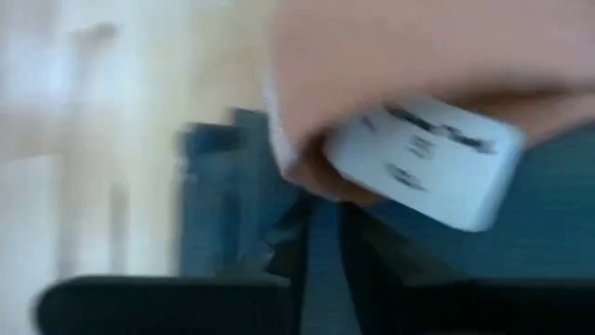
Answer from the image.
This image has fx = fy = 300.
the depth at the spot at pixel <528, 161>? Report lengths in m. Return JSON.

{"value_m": 0.113}

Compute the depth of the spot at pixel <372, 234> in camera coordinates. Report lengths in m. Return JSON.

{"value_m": 0.078}

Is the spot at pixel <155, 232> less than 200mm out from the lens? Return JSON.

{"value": true}

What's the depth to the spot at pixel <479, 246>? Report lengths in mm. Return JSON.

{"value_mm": 116}

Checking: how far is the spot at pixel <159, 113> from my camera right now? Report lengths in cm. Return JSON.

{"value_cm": 15.4}

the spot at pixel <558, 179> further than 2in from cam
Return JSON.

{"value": true}

